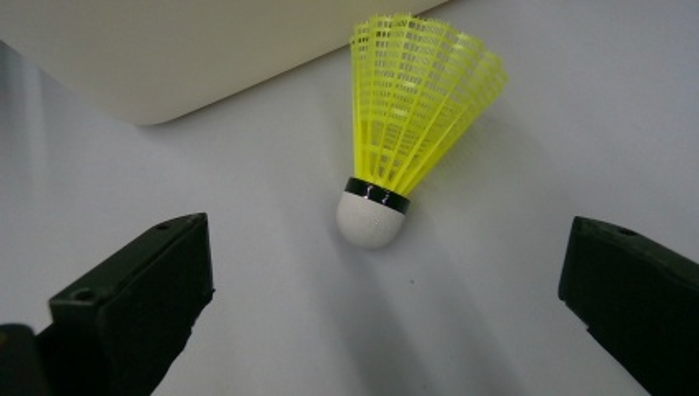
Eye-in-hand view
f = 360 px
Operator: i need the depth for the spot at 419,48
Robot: Approximately 4.9 inches.
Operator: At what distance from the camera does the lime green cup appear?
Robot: Lime green cup not found.
